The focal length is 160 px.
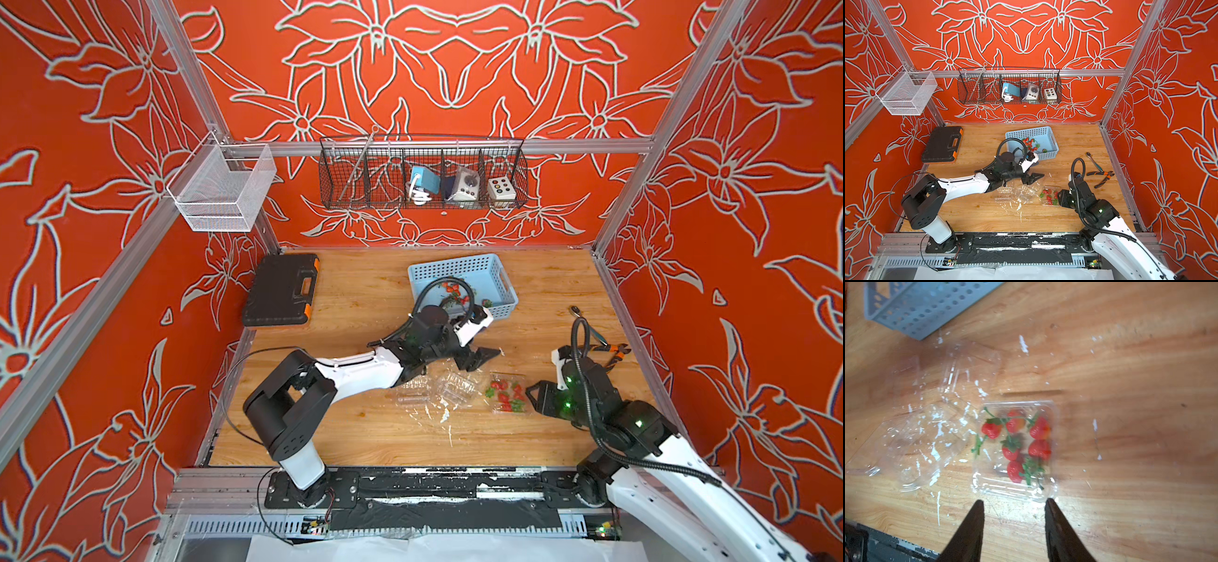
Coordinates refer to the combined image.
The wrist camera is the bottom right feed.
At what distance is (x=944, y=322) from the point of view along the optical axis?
0.261 meters

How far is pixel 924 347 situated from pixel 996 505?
0.292 m

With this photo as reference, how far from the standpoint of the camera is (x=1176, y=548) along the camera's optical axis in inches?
6.15

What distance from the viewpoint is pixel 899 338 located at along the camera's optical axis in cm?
30.5

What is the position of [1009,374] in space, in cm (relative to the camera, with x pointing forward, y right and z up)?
(21.8, -3.2, 6.3)

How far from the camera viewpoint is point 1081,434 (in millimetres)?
186

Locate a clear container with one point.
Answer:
[1014,490]

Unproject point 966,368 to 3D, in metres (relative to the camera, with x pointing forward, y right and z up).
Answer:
(0.242, -0.105, 0.080)

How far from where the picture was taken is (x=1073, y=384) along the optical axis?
0.192 m

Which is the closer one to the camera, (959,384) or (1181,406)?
(1181,406)

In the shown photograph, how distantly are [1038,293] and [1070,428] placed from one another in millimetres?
177

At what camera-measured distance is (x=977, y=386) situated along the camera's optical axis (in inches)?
9.20

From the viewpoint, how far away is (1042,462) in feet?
0.644

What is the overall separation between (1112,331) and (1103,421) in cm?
9.5

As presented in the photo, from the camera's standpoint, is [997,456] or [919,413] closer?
[997,456]

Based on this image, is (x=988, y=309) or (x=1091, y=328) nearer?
(x=1091, y=328)

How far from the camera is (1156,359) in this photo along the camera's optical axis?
0.170m

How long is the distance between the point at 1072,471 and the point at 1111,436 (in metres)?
0.055
